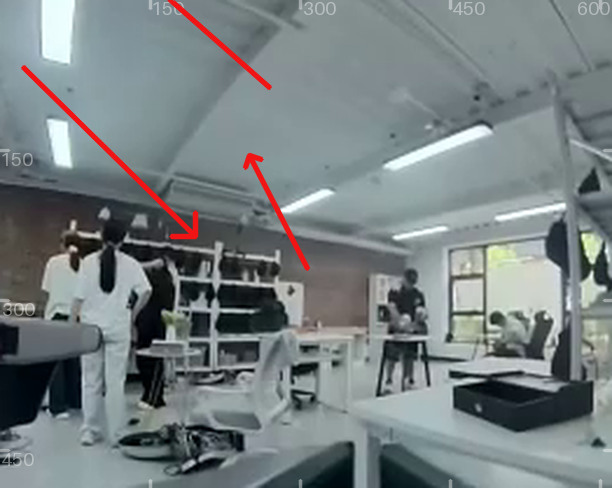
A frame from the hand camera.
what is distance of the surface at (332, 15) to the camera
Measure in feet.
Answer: Roughly 7.3 ft from the viewpoint.
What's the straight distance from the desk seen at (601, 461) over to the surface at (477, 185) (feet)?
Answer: Around 16.5 ft.
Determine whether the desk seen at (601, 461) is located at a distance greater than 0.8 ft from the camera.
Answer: yes
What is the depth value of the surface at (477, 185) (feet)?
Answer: Estimated at 15.7 ft.
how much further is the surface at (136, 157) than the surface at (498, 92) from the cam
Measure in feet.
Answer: By about 6.0 ft.
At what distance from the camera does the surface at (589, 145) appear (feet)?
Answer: About 3.4 ft from the camera.
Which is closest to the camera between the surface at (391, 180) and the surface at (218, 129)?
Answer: The surface at (218, 129) sits closer.
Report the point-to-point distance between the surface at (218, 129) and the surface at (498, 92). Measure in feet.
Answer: About 9.5 ft.
